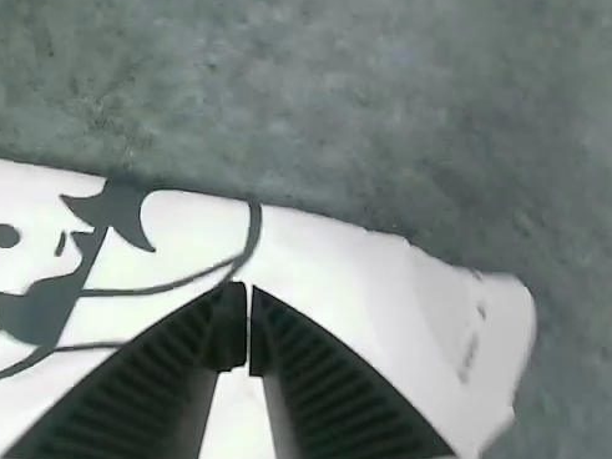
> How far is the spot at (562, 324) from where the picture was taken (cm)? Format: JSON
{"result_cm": 23.4}
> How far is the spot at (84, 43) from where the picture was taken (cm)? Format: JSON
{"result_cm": 19.7}
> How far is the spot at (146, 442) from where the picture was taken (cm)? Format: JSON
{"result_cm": 8.5}
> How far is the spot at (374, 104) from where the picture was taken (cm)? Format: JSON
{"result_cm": 21.6}
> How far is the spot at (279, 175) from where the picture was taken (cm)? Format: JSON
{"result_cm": 21.1}
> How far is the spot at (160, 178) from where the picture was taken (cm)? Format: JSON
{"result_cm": 20.4}
